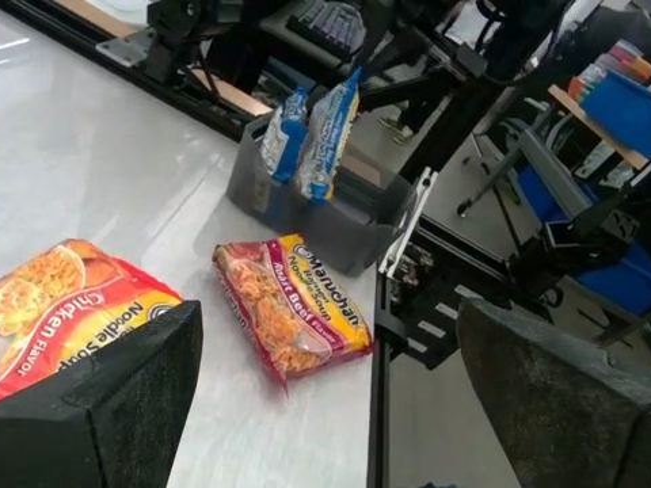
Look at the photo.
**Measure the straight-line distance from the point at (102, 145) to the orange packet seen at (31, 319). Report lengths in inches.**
10.0

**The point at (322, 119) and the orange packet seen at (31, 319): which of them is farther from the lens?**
point at (322, 119)

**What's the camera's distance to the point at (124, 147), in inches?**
17.9

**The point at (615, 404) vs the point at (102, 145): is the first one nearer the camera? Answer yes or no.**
yes

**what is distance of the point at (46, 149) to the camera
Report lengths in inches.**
15.3

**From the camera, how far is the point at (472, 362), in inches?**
4.0

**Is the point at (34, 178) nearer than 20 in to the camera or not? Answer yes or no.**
yes

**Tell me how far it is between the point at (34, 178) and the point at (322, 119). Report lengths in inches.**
10.6

